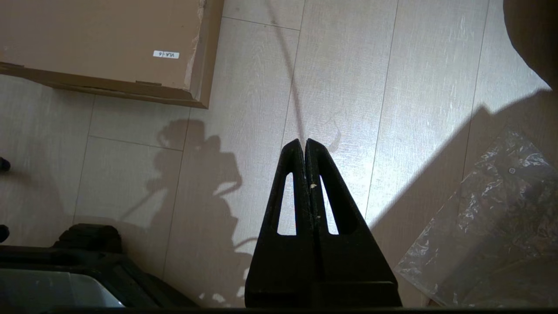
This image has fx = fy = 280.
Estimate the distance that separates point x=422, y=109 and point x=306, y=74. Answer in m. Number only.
0.266
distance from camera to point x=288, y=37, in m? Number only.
0.610
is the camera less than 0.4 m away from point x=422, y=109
no
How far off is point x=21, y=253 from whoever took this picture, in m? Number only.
0.370
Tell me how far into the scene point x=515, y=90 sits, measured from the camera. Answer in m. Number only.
0.616
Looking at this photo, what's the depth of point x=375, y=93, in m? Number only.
0.611
